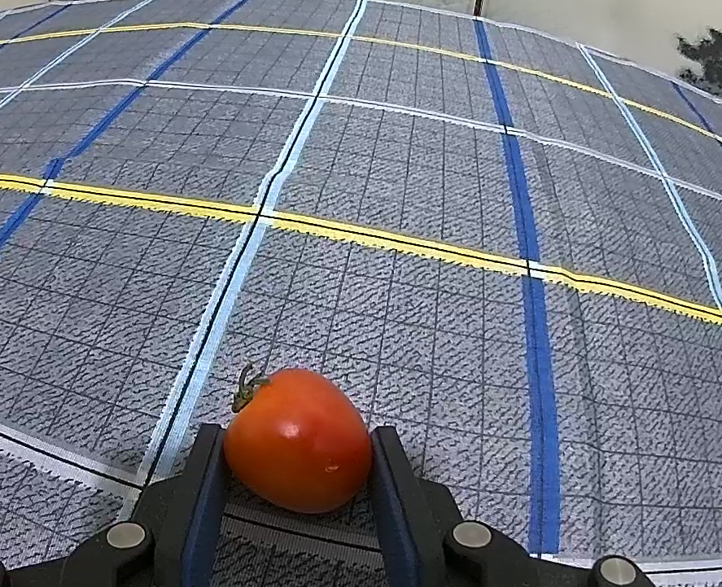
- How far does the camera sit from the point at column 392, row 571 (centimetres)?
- Its depth is about 8.2 centimetres.
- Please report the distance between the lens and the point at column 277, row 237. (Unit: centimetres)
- Its depth is about 17.9 centimetres.
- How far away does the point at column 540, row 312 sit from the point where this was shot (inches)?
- About 6.7 inches from the camera.
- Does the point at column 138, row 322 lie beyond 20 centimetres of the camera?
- nope
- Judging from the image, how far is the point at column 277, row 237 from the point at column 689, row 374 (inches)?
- I get 6.4 inches.
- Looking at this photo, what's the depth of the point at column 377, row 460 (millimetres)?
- Approximately 103 millimetres.
